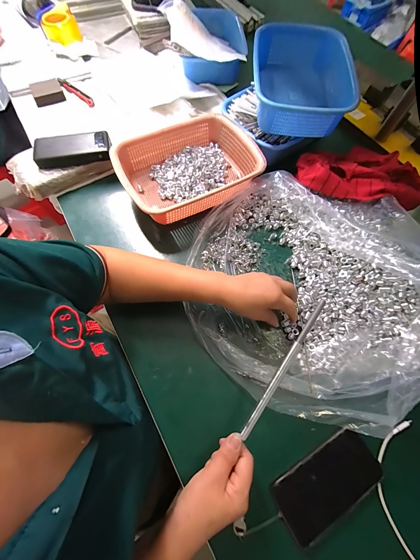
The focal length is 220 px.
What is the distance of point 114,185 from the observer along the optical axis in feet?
1.725

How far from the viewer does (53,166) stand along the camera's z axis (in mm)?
470

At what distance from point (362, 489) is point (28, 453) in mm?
418

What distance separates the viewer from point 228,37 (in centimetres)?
73.9

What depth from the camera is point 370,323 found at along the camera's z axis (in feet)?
1.280

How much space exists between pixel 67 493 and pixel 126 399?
0.319ft

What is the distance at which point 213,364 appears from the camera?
1.270 feet

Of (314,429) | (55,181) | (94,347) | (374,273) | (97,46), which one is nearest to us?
(94,347)

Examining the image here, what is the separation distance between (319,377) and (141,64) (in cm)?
100.8

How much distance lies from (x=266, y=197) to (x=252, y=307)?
289 mm

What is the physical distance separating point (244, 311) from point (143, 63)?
0.872 m

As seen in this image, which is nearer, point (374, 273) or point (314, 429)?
point (314, 429)

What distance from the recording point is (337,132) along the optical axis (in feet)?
2.249

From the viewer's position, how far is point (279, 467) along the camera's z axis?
339 millimetres

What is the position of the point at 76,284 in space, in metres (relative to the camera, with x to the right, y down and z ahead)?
(-0.167, 0.005, 0.278)

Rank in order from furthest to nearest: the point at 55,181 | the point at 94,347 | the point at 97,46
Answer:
1. the point at 97,46
2. the point at 55,181
3. the point at 94,347

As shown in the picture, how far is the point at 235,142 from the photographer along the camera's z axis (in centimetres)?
53.0

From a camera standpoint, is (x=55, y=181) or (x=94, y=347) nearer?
(x=94, y=347)

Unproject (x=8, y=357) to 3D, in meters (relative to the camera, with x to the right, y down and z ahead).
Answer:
(-0.133, 0.051, 0.148)

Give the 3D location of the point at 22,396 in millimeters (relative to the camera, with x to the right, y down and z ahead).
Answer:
(-128, 79, 151)

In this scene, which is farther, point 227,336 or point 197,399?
point 227,336

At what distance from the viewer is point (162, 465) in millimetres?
315

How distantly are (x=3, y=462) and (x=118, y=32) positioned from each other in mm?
1163
